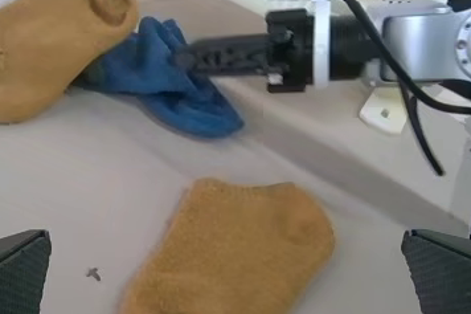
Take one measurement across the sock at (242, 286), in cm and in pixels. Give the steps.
Real span ~ 7.4 cm
Opposite edges: (163, 240), (287, 313)
Span in pixels = sqrt((287 - 163)**2 + (313 - 240)**2) = 144 px
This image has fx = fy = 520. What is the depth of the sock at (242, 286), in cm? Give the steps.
Depth = focal length * real span / span in pixels = 520 * 7.4 / 144 = 26.7 cm
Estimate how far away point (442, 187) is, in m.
0.44
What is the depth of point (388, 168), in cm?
43.4
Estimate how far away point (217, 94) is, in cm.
41.1
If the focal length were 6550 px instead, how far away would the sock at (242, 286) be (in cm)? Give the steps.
Depth = focal length * real span / span in pixels = 6550 * 7.4 / 144 = 336.6 cm
